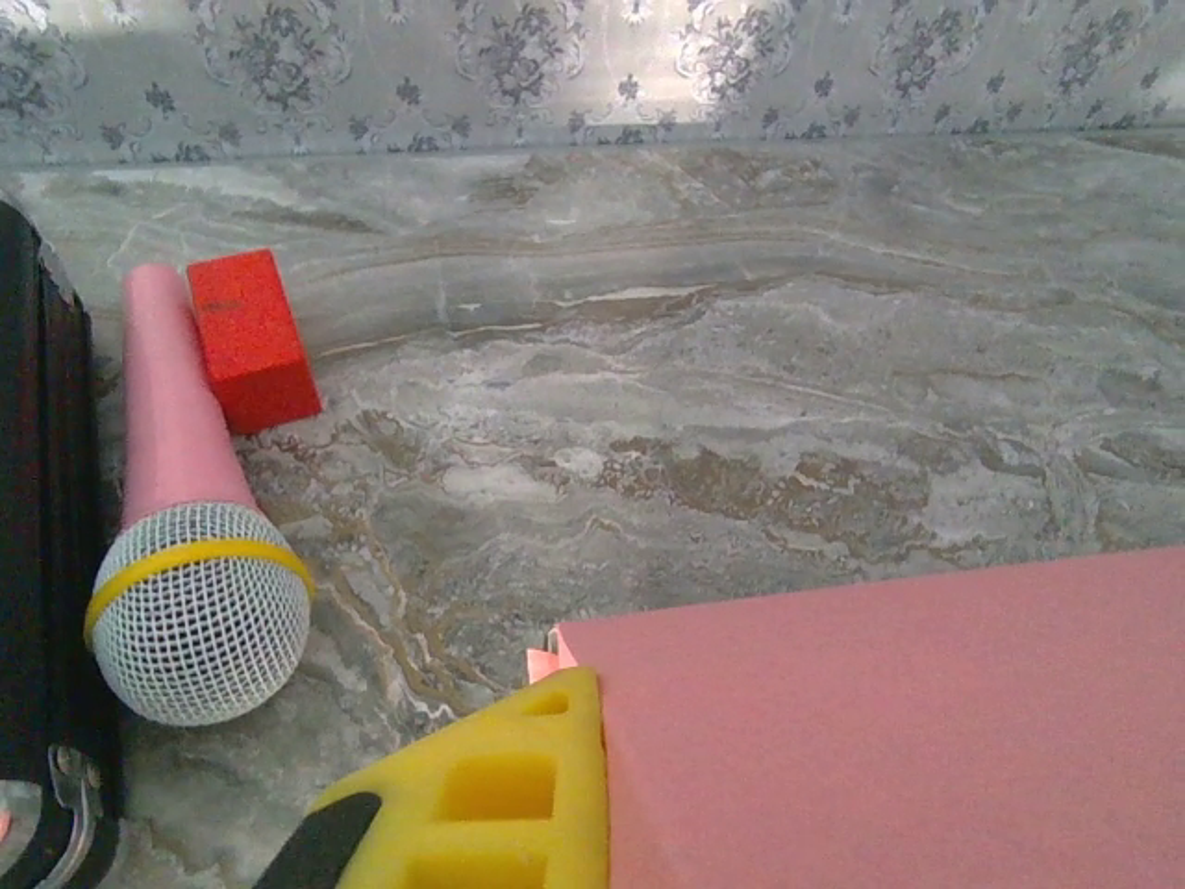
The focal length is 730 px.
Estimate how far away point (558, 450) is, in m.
0.262
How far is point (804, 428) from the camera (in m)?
0.280
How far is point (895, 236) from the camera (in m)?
0.359
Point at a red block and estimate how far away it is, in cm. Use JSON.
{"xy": [250, 339], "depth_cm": 24.0}
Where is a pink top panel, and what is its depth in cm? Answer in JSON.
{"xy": [889, 723], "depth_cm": 7.2}
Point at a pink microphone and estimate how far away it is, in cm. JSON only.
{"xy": [186, 556], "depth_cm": 17.1}
